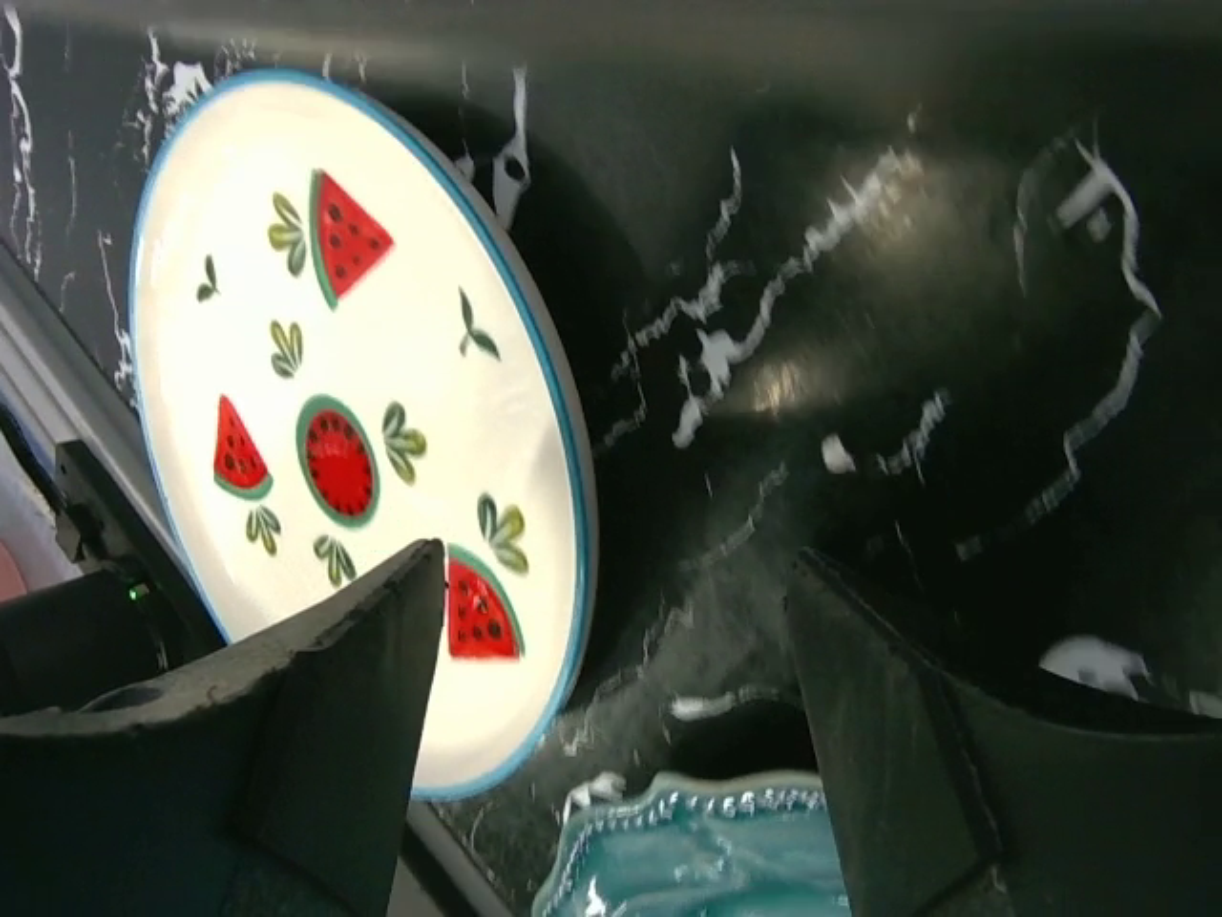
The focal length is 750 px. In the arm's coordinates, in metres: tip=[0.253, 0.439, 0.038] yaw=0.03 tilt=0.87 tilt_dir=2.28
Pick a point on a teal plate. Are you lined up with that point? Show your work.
Teal plate: pixel (739, 849)
Where the gripper would land if it went straight down: (678, 531)
Offset right in the picture ≈ 0.020 m
Offset up in the picture ≈ -0.073 m
Picture right, in the arm's axes = (cos(yaw), sin(yaw)) = (cos(0.03), sin(0.03)) = (1.000, 0.030)
Picture up, in the arm's axes = (-sin(yaw), cos(yaw)) = (-0.030, 1.000)
Move = offset right × picture right + offset up × picture up = 0.020 × (1.000, 0.030) + (-0.073) × (-0.030, 1.000) = (0.022, -0.072) m
Target = tip + move = (0.253, 0.439) + (0.022, -0.072) = (0.275, 0.367) m
Distance to move = √(0.022² + (-0.072)²) = 0.075 m
Lined up (within 0.02 m)? 0.075 ≥ 0.02, so no
